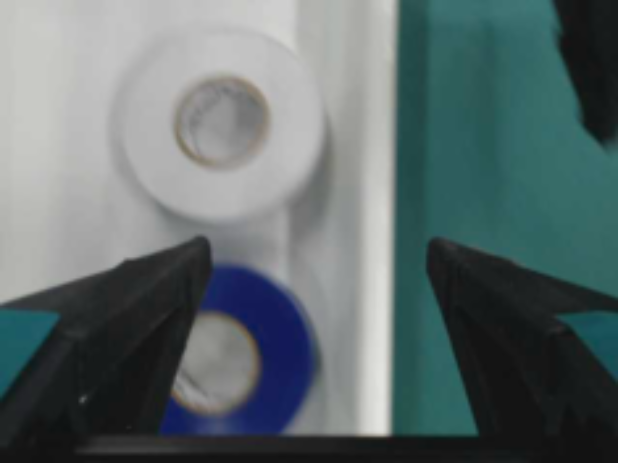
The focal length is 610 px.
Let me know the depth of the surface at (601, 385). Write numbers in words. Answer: eighty-seven millimetres
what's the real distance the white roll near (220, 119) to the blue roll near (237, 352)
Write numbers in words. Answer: ninety-one millimetres
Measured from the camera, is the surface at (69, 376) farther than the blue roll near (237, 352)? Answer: no
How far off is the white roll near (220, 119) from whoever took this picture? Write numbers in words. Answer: two hundred forty-three millimetres
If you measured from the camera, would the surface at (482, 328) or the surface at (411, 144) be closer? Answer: the surface at (482, 328)
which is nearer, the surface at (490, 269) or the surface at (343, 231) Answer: the surface at (490, 269)
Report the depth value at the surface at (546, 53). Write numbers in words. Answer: two hundred thirty-seven millimetres
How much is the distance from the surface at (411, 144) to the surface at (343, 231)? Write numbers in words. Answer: forty-four millimetres
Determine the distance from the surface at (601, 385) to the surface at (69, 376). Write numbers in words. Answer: seventy-seven millimetres
